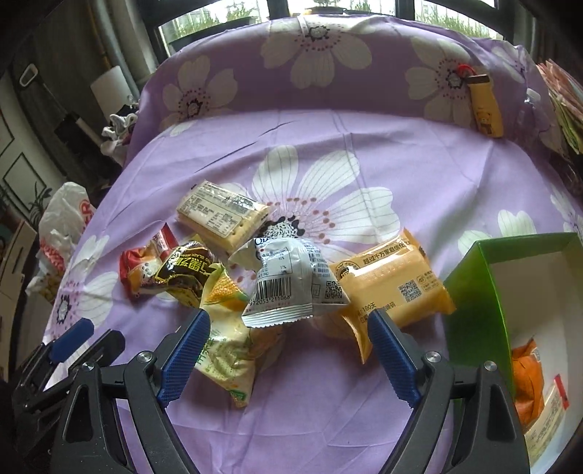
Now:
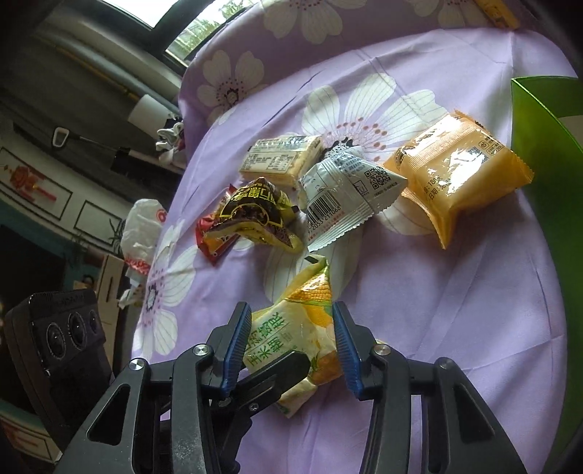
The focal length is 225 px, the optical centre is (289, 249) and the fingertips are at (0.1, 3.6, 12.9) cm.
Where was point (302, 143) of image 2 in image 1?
[250, 209]
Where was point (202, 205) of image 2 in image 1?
[130, 230]
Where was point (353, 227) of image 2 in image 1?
[292, 320]
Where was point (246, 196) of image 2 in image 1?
[186, 266]
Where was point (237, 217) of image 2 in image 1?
[172, 284]
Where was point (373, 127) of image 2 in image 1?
[323, 214]
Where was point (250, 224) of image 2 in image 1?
[182, 290]
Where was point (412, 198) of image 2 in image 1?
[345, 317]
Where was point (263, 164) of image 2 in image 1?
[204, 217]
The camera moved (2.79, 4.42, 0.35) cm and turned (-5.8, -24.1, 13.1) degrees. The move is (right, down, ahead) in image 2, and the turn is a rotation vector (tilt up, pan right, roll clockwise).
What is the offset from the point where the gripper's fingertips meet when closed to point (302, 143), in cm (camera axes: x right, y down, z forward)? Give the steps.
In image 1: (250, 209)
Lens distortion: too large to triangulate
Estimated depth ≈ 20.5 cm
Right of the camera ≈ 1.3 cm
Down from the camera ≈ -10.6 cm
From the fingertips = (right, down, depth) - fingertips = (1.3, -10.6, 20.5) - (0.1, 3.6, 12.9) = (1.2, -14.2, 7.6) cm
Between the fingers? no
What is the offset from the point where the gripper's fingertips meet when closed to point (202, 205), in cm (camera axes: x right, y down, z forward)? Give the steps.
In image 1: (130, 230)
Lens distortion: too large to triangulate
Estimated depth ≈ 29.4 cm
Right of the camera ≈ -12.3 cm
Down from the camera ≈ -6.2 cm
From the fingertips = (right, down, depth) - fingertips = (-12.3, -6.2, 29.4) - (0.1, 3.6, 12.9) = (-12.4, -9.8, 16.5) cm
Between the fingers? no
